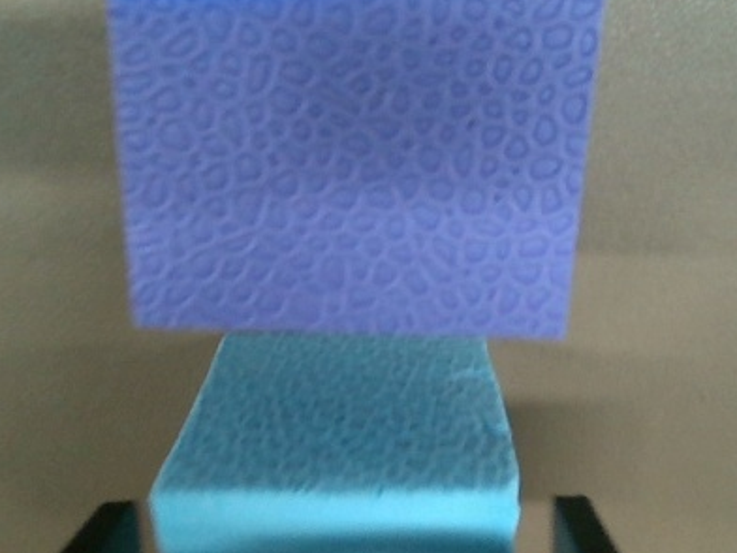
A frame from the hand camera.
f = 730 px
What distance separates the blue block at pixel 335,523 from the camera? Answer in a sentence.
From the lens, the blue block at pixel 335,523 is about 4.5 inches away.
The purple block at pixel 354,98 or the spot at 57,448: which one is farther away from the camera? Answer in a sentence.
Checking the purple block at pixel 354,98 against the spot at 57,448, the farther from the camera turns out to be the spot at 57,448.
How far off is the spot at 694,552 from whoever took this picture? Answer in a sentence.
The spot at 694,552 lies at roughly 7.3 inches from the camera.
